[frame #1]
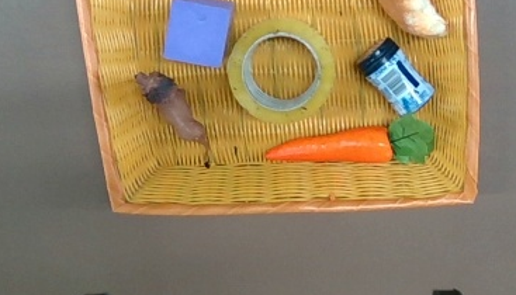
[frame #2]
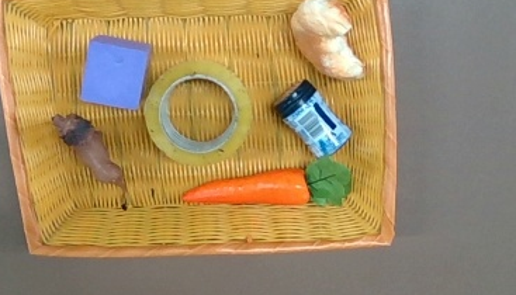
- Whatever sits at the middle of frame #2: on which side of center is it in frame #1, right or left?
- Right
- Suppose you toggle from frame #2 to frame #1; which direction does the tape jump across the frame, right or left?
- Right
